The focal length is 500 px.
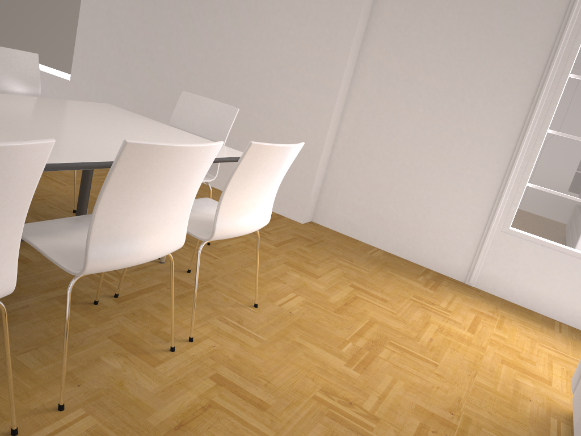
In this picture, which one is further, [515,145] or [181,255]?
[515,145]

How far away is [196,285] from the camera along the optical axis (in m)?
2.20

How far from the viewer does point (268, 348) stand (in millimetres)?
2340

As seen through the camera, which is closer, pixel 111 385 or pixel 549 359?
pixel 111 385

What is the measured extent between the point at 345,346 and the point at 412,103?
2.28 metres

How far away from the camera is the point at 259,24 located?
4.44 m

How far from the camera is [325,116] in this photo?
4.23 meters

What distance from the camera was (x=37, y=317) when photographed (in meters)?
2.11

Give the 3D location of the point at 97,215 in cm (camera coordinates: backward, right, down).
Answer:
(-154, -59, 2)

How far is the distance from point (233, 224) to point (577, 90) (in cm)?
279

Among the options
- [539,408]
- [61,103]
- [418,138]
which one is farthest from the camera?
[418,138]

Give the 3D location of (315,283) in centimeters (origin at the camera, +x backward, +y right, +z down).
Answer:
(-323, 16, 49)

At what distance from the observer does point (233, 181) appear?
2.10 metres

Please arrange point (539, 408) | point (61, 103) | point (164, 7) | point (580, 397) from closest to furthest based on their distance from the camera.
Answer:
1. point (580, 397)
2. point (539, 408)
3. point (61, 103)
4. point (164, 7)

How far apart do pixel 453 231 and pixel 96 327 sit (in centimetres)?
285

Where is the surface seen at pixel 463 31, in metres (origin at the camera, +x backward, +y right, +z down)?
(-3.82, 1.31, -1.34)

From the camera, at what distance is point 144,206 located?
5.45ft

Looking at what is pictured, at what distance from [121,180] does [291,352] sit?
49.0 inches

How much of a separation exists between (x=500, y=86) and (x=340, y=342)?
7.77 feet

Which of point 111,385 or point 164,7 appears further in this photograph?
point 164,7

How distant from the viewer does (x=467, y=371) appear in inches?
103

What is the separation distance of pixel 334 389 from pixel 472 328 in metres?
1.41

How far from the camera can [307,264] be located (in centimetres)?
352
